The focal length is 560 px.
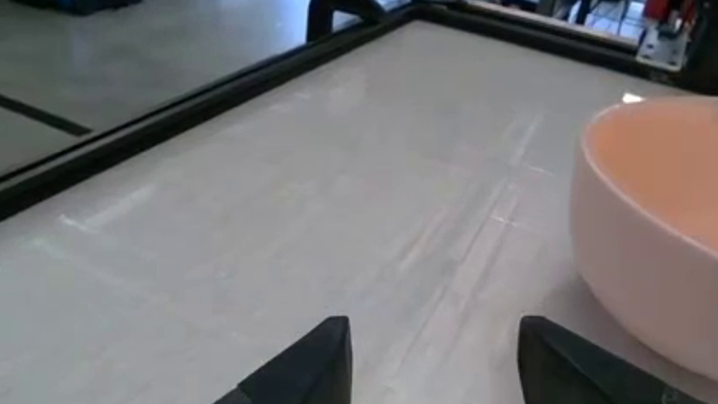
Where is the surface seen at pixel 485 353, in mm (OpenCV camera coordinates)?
(63, 75, 269)

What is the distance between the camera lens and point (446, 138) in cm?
46.6

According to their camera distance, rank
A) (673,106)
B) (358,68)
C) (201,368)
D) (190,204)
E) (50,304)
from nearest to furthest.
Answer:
(201,368)
(50,304)
(673,106)
(190,204)
(358,68)

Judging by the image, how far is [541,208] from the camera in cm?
39.0

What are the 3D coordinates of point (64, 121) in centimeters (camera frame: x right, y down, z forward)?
(-108.3, -29.2, 212.8)

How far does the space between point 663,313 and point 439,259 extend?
132mm

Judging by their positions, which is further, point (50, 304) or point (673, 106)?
point (673, 106)

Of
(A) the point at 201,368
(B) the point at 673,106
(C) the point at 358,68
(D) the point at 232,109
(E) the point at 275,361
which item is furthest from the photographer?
(C) the point at 358,68

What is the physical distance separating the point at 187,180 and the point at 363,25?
1.218ft

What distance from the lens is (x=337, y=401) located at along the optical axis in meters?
0.087

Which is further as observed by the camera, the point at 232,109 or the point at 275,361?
the point at 232,109

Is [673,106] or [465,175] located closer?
[673,106]

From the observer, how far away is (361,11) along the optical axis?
679 mm

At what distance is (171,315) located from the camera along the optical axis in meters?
0.273

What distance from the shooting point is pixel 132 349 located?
0.252 metres

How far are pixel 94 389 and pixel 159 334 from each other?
0.038 metres

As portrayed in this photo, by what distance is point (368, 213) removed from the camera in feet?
1.191

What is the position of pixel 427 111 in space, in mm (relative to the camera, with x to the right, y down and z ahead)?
(62, -81, 510)

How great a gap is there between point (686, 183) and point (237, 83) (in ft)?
1.140

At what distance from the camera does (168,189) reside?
367 mm

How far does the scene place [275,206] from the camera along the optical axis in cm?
36.1

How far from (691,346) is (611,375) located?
18.3 centimetres

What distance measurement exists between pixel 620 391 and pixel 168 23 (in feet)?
11.266
